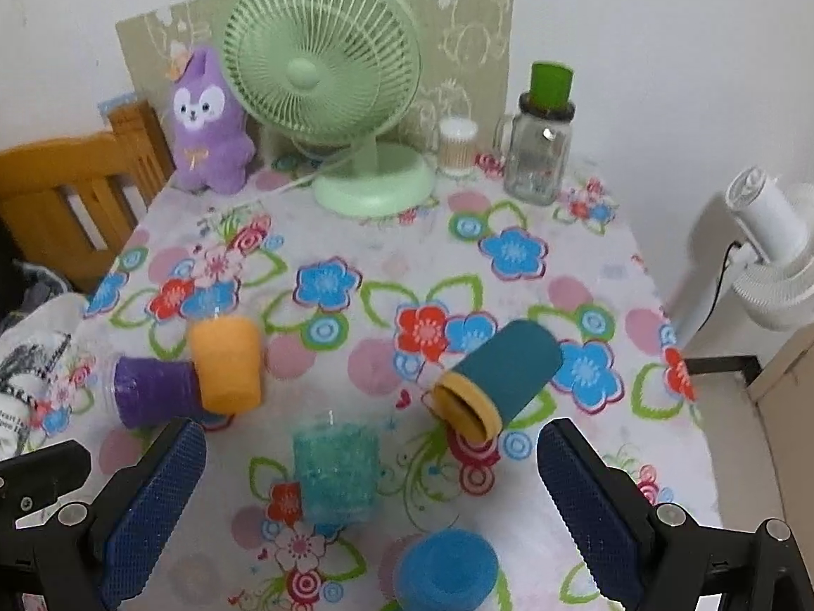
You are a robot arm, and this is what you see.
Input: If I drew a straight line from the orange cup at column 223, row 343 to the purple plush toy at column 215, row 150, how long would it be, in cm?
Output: 34.2 cm.
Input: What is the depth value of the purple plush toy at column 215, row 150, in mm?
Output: 568 mm.
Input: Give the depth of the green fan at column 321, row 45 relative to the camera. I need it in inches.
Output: 13.6 in.
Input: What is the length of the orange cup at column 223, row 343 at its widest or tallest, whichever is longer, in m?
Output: 0.090 m.
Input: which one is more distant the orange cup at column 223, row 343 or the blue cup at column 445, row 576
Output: The orange cup.
